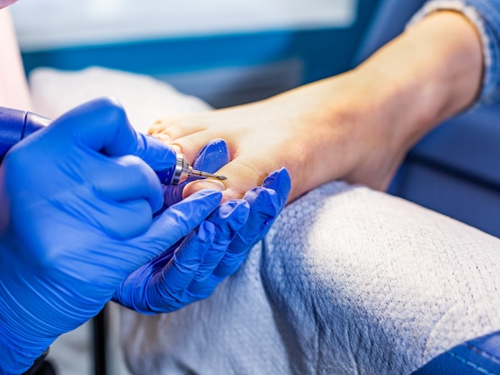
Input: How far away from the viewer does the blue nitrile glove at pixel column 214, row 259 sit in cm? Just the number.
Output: 53.6
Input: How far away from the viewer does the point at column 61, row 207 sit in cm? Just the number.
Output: 47.3
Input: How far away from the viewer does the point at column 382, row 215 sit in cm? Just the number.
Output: 57.4
